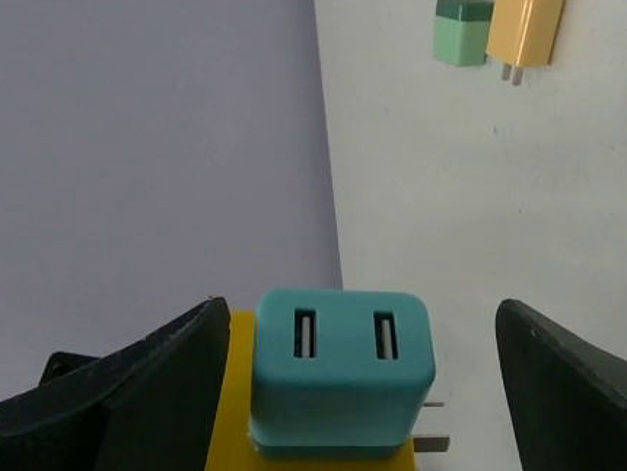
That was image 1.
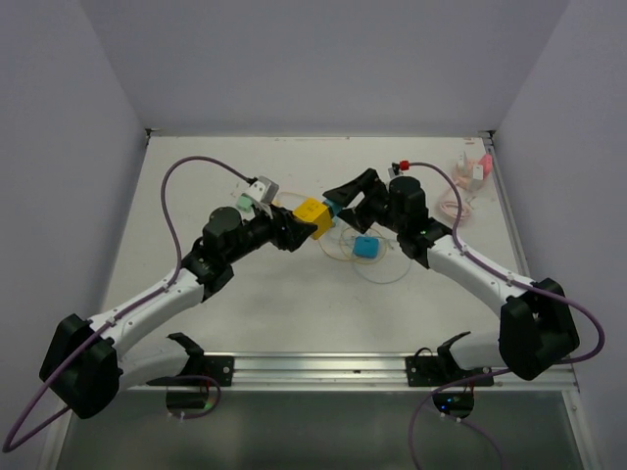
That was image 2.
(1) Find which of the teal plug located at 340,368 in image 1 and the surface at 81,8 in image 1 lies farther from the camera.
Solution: The surface at 81,8 in image 1 is more distant.
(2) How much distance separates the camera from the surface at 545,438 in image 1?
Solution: It's 0.107 meters away.
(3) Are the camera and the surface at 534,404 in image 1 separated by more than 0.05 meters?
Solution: yes
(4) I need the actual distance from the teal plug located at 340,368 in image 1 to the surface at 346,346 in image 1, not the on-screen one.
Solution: They're about 0.005 meters apart.
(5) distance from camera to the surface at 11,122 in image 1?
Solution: 0.672 meters, roughly.
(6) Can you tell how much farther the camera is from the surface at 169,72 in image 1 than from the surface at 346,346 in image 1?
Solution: Estimated 0.599 meters.
